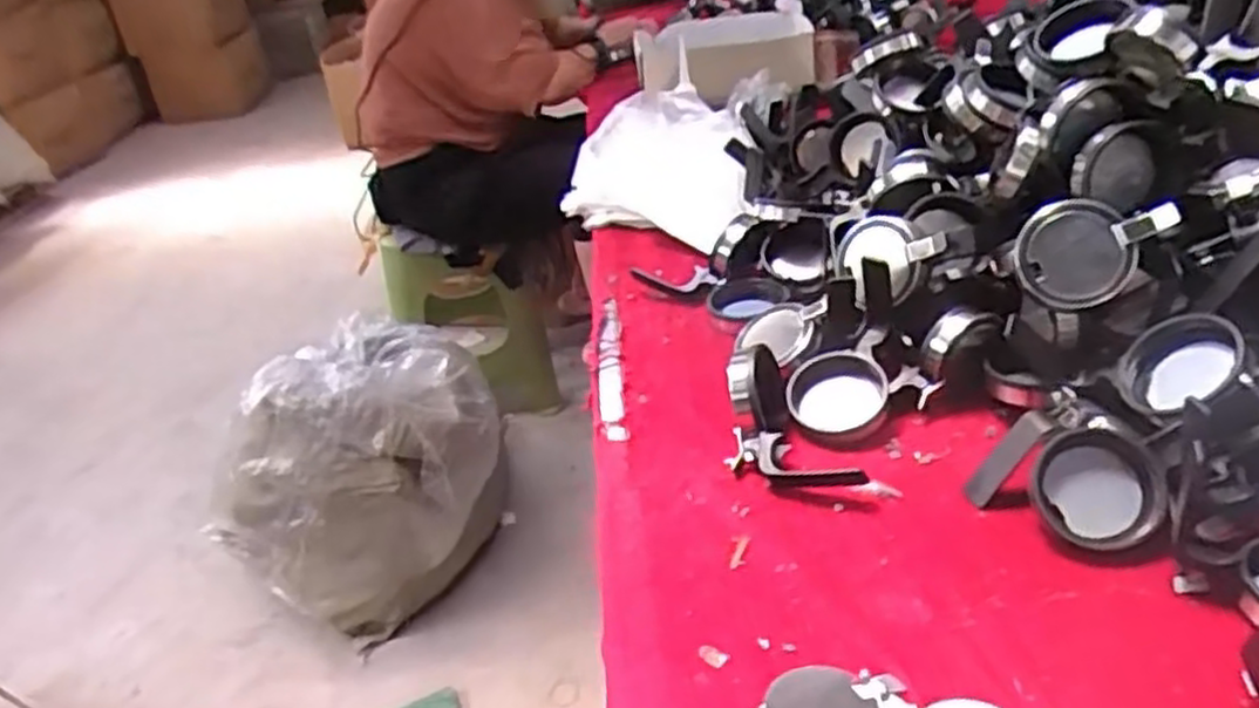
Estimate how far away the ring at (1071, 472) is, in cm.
55.0
